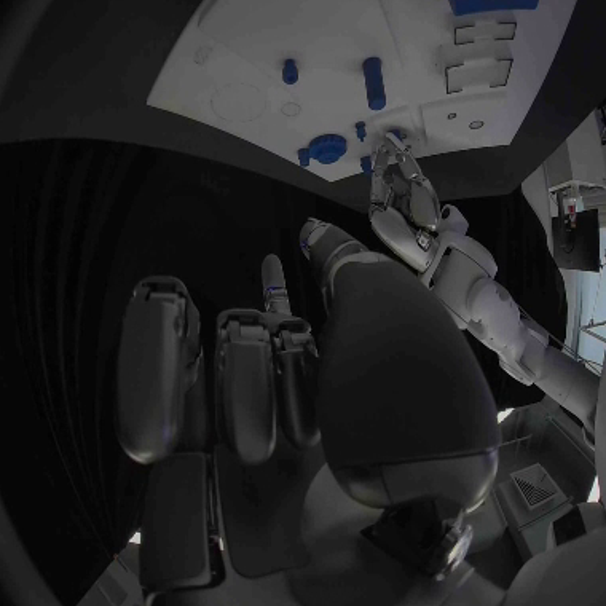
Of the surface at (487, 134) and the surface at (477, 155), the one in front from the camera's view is the surface at (487, 134).
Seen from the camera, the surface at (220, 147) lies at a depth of 28.0 cm.
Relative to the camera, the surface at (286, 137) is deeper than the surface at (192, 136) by 3.9 cm.
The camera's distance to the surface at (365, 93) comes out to 19.0 cm.
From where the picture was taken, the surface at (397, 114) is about 21.5 cm away.
